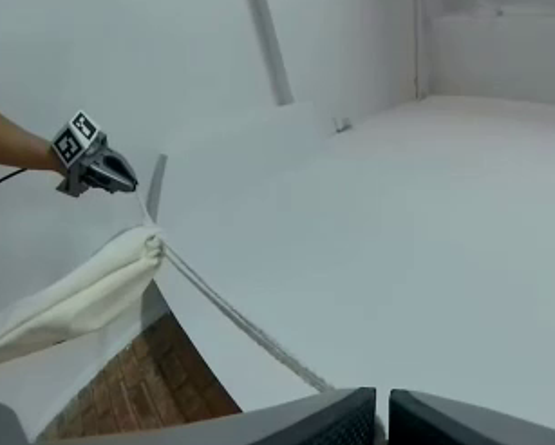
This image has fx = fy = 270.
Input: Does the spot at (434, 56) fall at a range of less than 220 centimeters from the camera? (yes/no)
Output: Yes
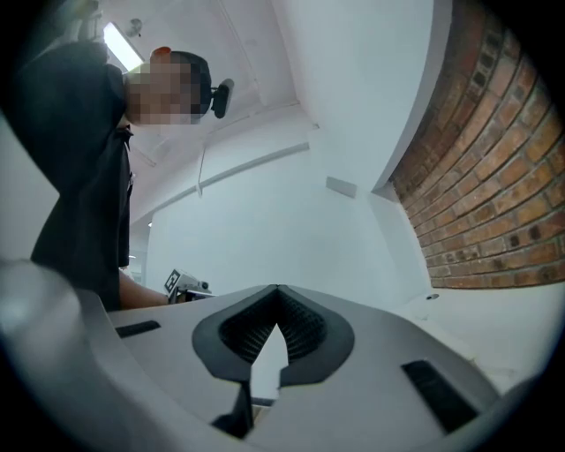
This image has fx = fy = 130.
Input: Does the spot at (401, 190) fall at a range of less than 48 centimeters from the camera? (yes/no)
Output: No
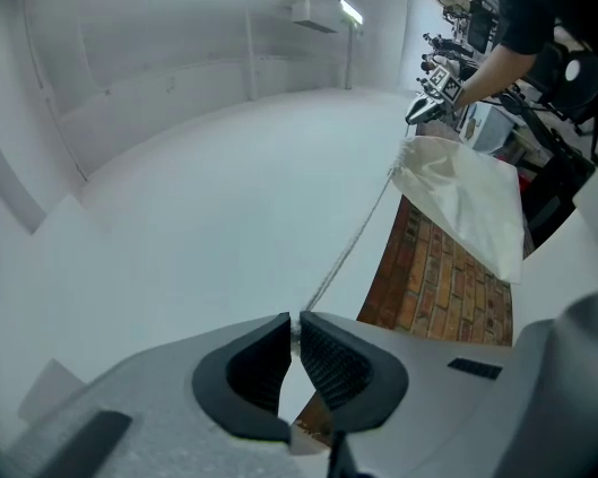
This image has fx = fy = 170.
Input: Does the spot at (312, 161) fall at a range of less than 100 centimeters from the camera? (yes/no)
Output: Yes
